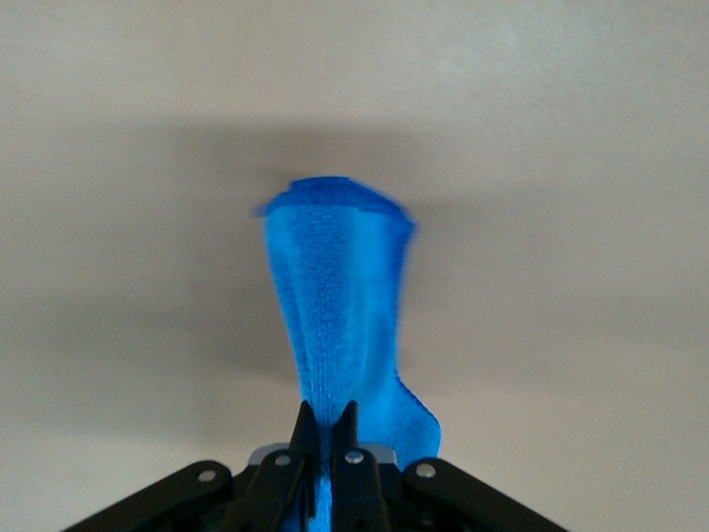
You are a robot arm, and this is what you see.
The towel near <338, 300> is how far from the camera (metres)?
0.157 m or so.

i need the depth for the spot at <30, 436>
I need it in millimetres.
I'd say 363 mm.

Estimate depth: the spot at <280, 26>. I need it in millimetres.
I'd say 237 mm.

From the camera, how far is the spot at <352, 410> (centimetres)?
The spot at <352, 410> sits about 14.8 cm away.

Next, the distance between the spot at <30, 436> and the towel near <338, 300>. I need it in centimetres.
It's about 36.7 cm.

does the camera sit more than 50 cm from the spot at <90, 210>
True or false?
false

